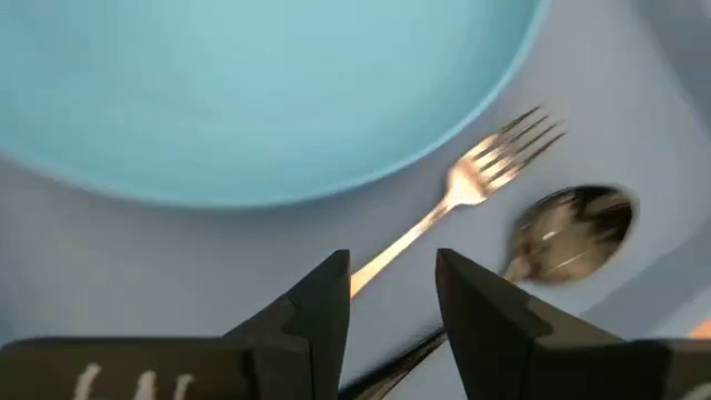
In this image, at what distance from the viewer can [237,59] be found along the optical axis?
0.149 metres

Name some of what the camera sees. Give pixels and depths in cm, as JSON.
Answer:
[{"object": "fork", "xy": [480, 180], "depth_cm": 15.9}, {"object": "spoon", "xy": [569, 229], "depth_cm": 15.6}]

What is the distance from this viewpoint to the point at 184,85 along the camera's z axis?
0.144 meters

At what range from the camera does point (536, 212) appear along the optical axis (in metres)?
0.159

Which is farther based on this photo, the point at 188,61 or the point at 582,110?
the point at 582,110

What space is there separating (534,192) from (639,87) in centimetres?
8.4

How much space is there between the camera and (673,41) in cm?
18.7

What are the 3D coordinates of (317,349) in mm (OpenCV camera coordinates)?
(-7, 26, 62)

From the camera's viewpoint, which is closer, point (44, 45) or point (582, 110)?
point (44, 45)

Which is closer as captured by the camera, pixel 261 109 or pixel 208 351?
pixel 208 351

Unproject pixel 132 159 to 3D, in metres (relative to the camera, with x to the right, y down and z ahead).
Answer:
(-0.078, -0.015, 0.123)

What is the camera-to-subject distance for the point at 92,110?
133 millimetres

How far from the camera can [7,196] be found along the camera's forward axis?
0.133m

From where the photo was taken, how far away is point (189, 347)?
1.36 inches

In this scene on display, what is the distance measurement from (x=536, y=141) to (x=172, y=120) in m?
0.159

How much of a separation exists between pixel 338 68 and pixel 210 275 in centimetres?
10.0

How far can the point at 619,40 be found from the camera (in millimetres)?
183

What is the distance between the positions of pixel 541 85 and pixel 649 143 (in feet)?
0.207
